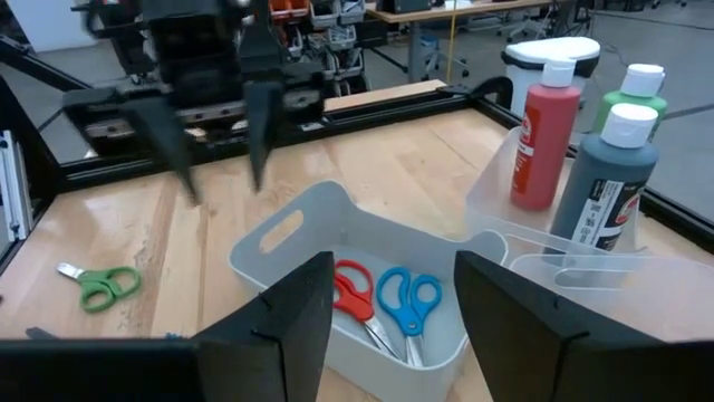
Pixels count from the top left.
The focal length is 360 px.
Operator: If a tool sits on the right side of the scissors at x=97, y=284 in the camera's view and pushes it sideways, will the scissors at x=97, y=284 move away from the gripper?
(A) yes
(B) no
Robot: (A) yes
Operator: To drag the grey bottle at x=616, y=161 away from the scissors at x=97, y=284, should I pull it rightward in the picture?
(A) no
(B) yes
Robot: (B) yes
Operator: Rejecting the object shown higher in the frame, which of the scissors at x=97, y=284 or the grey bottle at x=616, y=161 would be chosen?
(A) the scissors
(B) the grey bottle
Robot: (A) the scissors
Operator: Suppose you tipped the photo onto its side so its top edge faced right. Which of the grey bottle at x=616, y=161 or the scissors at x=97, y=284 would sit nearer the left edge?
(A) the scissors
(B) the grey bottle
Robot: (A) the scissors
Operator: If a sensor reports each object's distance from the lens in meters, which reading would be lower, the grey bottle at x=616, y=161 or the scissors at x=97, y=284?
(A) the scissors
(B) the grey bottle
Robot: (B) the grey bottle
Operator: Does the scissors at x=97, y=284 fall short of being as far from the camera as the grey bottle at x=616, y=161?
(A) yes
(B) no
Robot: (B) no
